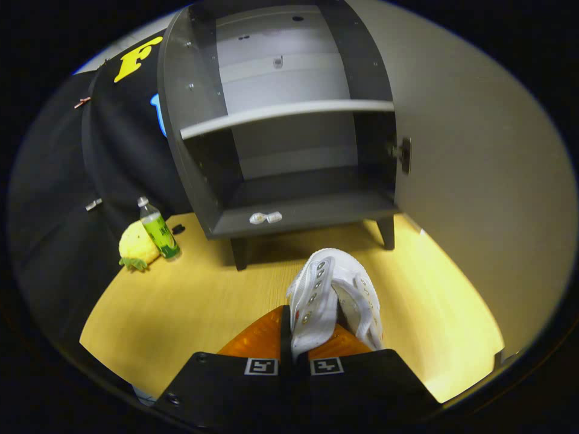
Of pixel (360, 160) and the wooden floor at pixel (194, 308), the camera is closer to the wooden floor at pixel (194, 308).
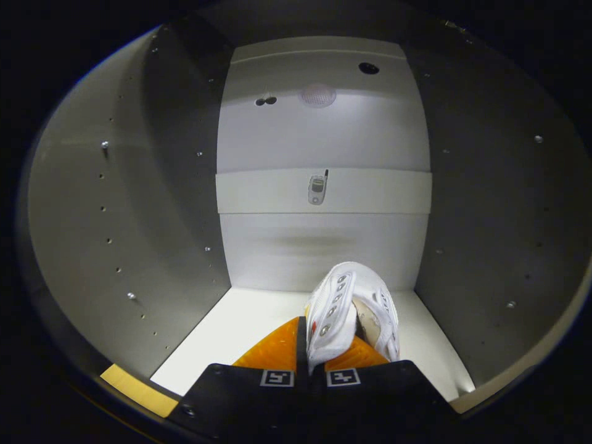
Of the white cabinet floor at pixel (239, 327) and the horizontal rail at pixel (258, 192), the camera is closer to the white cabinet floor.
